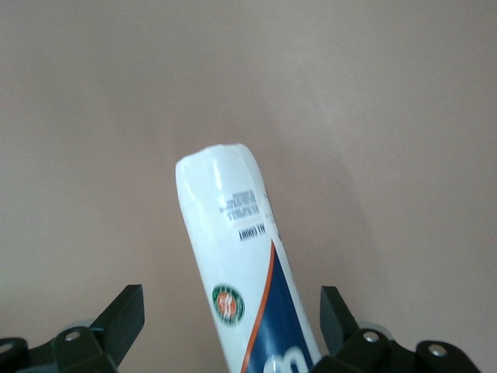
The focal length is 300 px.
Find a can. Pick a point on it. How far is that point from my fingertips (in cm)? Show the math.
Where the fingertips would meet: at (232, 303), depth ≈ 16.4 cm
Can: at (265, 333), depth ≈ 21.7 cm
Forward = object depth - fingertip depth = 21.7 - 16.4 = 5.3 cm
Right of the fingertips ≈ 2.1 cm
Down from the fingertips ≈ 4.2 cm
Straight-line distance = √(forward² + right² + down²) = √(5.3² + 2.1² + 4.2²) = 7.1 cm
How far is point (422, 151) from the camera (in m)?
0.26
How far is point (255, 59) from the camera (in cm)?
29.5
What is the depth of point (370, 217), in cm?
27.1
